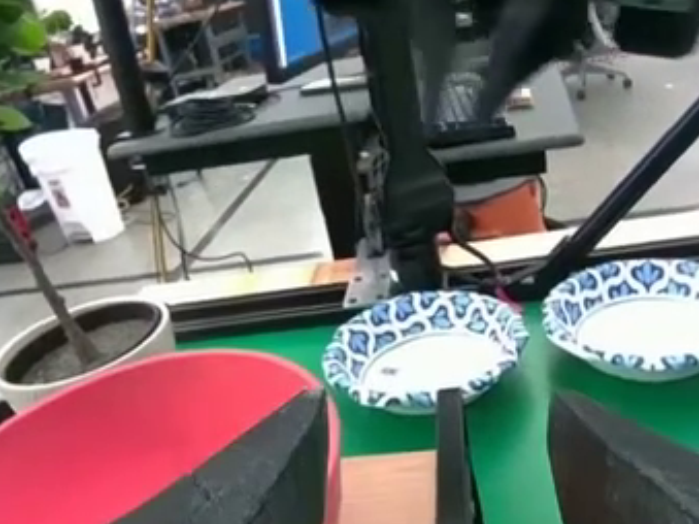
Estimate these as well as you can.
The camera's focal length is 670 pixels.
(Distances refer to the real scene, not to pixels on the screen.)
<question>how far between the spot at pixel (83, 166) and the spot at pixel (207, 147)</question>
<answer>~3.007m</answer>
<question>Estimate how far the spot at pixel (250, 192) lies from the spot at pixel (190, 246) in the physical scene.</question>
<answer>~0.719m</answer>
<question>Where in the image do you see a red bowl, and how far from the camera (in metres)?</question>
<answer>(128, 448), 0.282m</answer>
